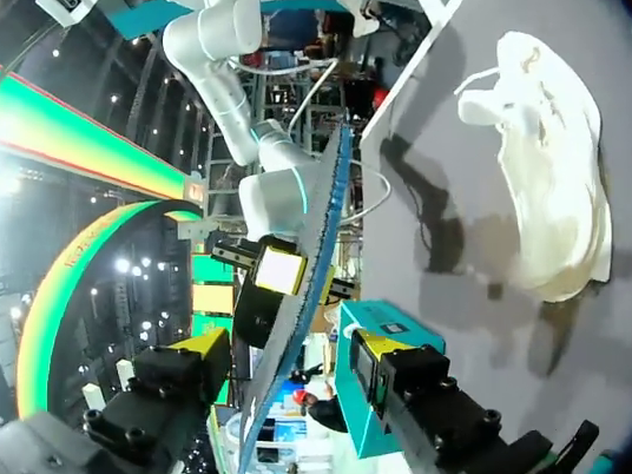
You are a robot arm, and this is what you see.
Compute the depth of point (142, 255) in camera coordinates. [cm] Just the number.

501.1

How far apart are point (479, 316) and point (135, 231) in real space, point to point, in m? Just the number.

5.860

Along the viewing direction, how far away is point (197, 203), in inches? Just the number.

256.8

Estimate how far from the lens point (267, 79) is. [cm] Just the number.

238.3

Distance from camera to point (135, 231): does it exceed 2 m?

Yes

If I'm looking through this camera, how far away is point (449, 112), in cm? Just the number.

38.6

